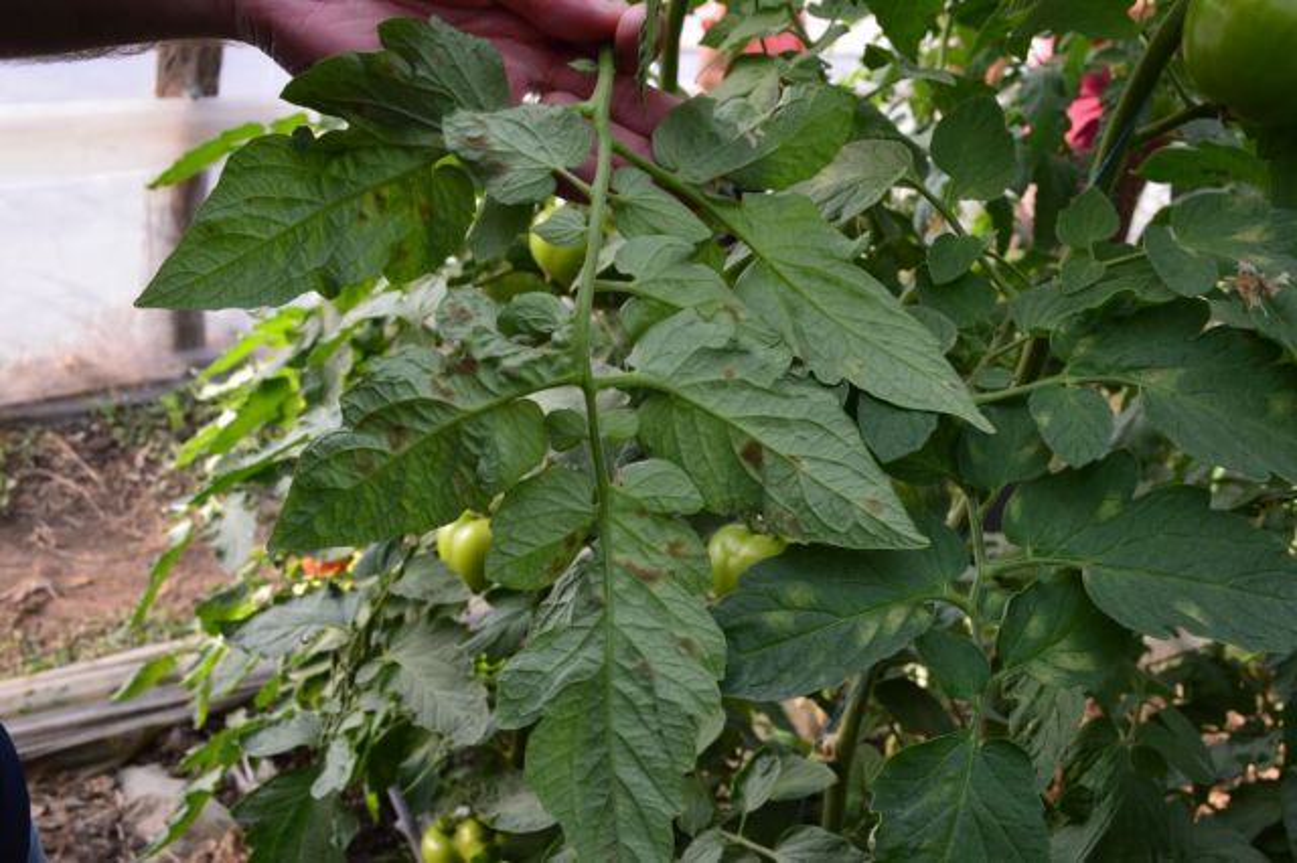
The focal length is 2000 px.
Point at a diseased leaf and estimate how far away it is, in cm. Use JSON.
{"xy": [315, 221], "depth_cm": 73.0}
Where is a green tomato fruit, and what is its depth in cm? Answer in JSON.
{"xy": [556, 254], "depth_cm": 109.9}
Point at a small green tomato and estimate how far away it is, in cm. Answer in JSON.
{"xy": [738, 554], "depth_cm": 96.4}
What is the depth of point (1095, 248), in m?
0.821
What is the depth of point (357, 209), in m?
0.741
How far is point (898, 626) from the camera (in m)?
0.757
